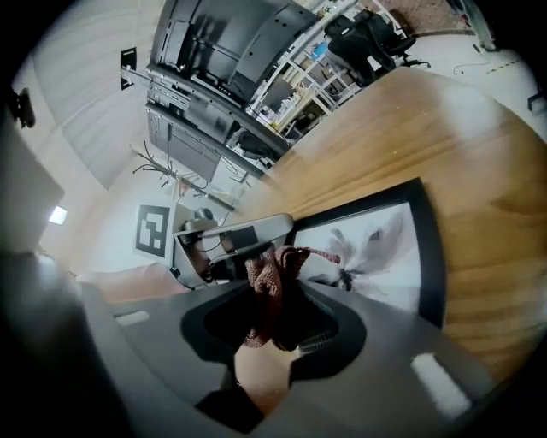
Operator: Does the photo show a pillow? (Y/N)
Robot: N.
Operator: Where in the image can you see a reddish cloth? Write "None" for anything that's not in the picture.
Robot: (267, 278)
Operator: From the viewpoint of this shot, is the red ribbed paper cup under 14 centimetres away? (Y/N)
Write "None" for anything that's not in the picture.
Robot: None
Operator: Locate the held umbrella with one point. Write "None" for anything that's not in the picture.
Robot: None
